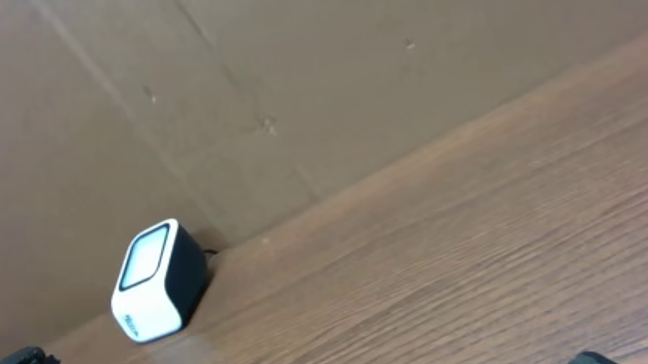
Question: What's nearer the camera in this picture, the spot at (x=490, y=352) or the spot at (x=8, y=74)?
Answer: spot at (x=490, y=352)

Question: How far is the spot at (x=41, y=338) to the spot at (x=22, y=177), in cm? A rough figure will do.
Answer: 31

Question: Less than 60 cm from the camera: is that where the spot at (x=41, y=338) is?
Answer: no

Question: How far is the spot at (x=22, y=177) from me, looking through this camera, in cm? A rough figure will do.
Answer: 70

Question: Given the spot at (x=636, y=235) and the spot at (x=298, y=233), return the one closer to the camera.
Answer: spot at (x=636, y=235)

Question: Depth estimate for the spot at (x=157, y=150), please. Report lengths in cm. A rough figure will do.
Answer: 66

